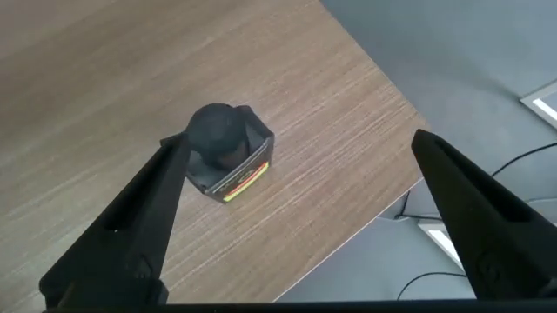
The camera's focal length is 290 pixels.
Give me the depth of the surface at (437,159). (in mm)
99 mm, roughly.
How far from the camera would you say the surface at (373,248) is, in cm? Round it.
Close to 112 cm.
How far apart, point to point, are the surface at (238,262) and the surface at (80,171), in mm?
Close to 178 mm.
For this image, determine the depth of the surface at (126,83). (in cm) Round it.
Estimated at 30 cm.
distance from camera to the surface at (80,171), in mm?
Somewhere near 275 mm.
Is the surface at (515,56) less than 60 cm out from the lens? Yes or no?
no
